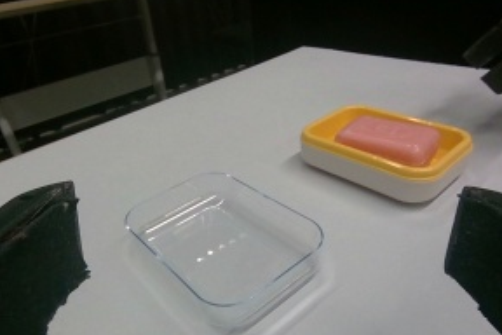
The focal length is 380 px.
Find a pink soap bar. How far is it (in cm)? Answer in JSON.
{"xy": [398, 140], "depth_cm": 31.2}
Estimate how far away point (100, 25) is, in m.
1.971
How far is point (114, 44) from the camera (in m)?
2.058
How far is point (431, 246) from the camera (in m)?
0.264
